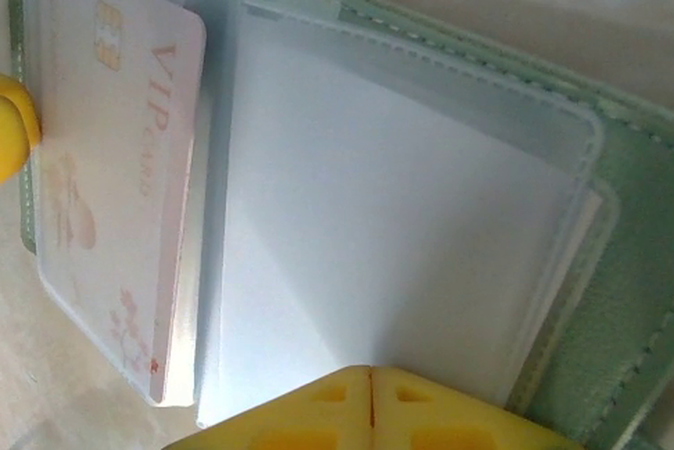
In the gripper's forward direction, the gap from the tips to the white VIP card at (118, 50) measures 33 mm.
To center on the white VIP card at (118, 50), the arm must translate left.
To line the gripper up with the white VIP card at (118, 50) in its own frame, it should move 46 mm left and 52 mm up.
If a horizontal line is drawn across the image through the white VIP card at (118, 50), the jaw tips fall below it.
